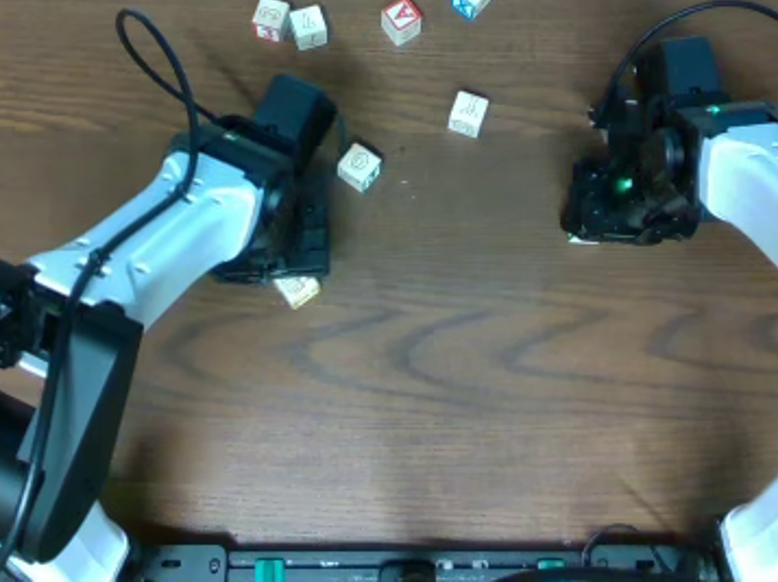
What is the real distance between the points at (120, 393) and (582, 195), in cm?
47.4
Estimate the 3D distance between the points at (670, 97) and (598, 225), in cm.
13.3
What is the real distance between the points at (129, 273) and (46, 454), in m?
0.10
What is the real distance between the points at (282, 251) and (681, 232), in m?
0.34
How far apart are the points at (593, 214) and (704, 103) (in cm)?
13.9
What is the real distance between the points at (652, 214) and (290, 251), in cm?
29.1
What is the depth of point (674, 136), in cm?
68.4
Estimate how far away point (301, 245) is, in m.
0.82
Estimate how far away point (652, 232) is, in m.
0.84
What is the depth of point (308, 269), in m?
0.81
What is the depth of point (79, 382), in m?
0.45
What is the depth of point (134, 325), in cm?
46.2
